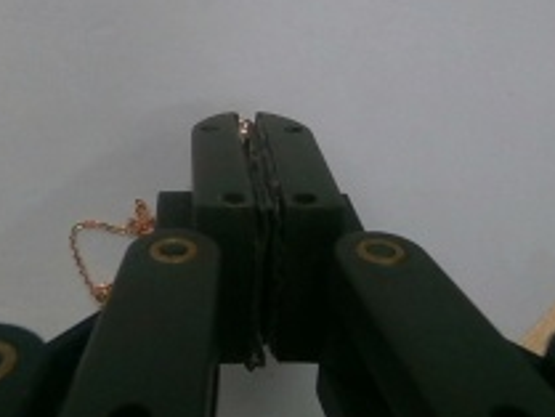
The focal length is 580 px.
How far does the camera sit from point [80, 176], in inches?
Roughly 4.2 inches.
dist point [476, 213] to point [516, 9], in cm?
Roughly 4.8 centimeters in a straight line.
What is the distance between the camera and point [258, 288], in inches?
Depth: 3.5 inches.
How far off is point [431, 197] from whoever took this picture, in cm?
I'd estimate 11.9 centimeters.
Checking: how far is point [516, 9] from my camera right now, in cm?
Approximately 13.1 centimeters.
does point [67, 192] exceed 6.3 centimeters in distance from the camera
yes
